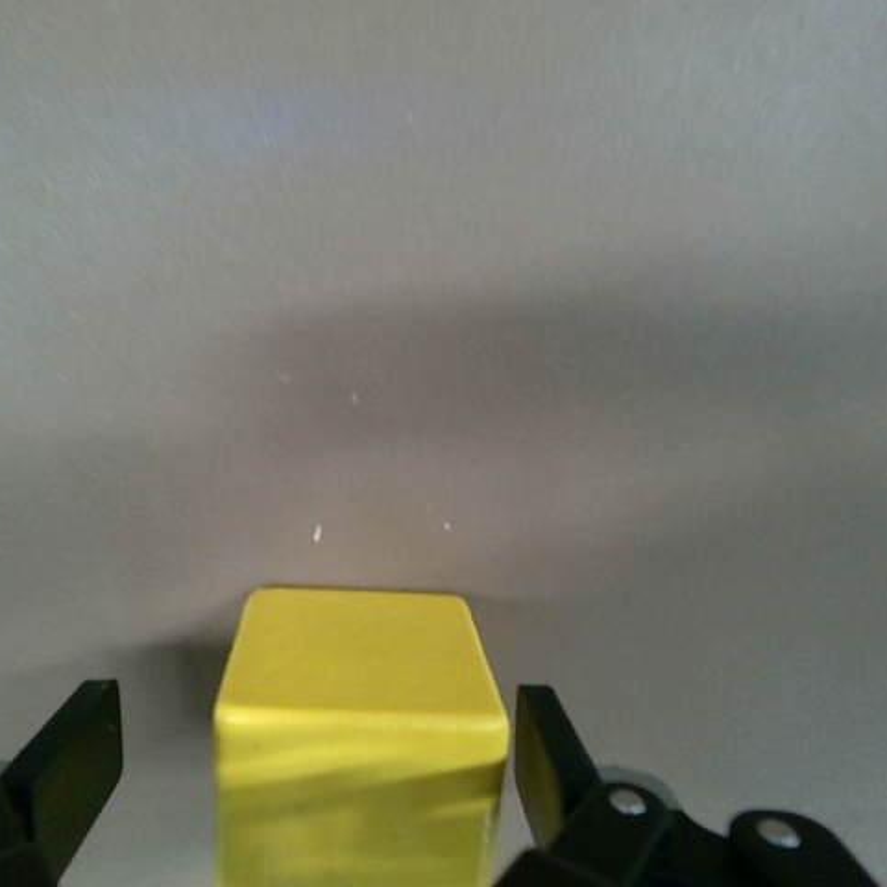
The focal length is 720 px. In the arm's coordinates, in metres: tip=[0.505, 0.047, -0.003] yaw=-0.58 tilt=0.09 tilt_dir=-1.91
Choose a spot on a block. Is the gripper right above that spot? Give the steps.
Block: at (359, 738)
Where the gripper would land: (325, 706)
Offset right in the image ≈ 0.007 m
Offset up in the image ≈ 0.019 m (as if seen from straight overhead; perspective puts the point's pixel below the landing spot)
Image right, in the arm's axes = (cos(yaw), sin(yaw)) = (cos(-0.58), sin(-0.58)) = (0.836, -0.548)
Image up, in the arm's axes = (-sin(yaw), cos(yaw)) = (0.548, 0.836)
Move = offset right · image right + offset up · image up = 0.007 · (0.836, -0.548) + 0.019 · (0.548, 0.836) = (0.016, 0.012) m
New position = tip + move = (0.505, 0.047) + (0.016, 0.012) = (0.521, 0.059) m
Length of the move = √(0.016² + 0.012²) = 0.02000 m
Lined up (within 0.02 m)? 0.02000 ≥ 0.02, so no
